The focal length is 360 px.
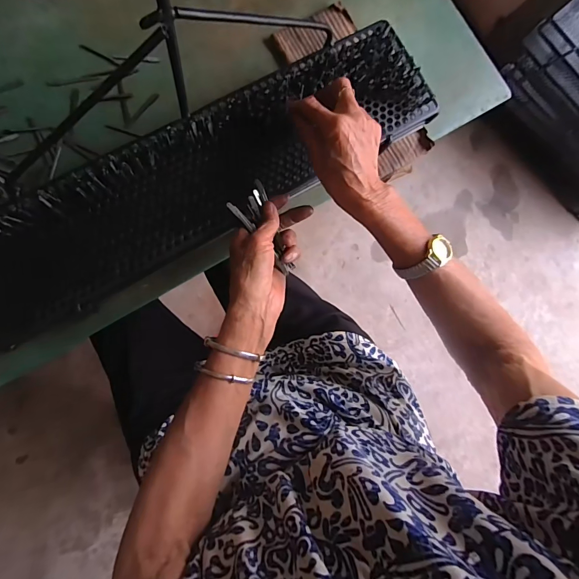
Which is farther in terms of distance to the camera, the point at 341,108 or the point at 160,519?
the point at 341,108

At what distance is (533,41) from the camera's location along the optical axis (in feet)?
3.35

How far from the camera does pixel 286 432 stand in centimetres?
40.0

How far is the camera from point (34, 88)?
1.361ft

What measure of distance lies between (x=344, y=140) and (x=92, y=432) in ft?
3.31

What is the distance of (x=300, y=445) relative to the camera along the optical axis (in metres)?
0.38

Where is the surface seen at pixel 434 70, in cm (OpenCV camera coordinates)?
(22.7, -35.5, 56.9)

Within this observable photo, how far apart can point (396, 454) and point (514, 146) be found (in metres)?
1.38

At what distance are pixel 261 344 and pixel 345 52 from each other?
1.238ft

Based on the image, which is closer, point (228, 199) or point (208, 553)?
point (208, 553)

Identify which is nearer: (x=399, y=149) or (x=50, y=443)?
(x=399, y=149)

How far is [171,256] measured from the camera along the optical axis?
397mm

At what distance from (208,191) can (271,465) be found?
0.989 ft

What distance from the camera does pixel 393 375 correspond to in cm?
50.4

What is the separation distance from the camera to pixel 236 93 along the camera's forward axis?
1.370 ft

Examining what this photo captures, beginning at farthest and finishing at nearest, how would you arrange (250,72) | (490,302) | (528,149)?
1. (528,149)
2. (250,72)
3. (490,302)

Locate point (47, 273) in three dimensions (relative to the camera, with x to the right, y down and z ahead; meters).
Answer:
(-0.272, -0.019, 0.367)

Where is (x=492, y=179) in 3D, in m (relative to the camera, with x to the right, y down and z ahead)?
(0.706, -0.403, 1.328)

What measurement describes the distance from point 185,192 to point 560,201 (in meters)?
1.49

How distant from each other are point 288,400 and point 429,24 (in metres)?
0.61

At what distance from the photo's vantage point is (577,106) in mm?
1067

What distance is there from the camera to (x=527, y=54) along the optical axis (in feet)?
3.48

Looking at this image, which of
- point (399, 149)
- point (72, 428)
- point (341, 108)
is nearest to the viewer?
point (341, 108)
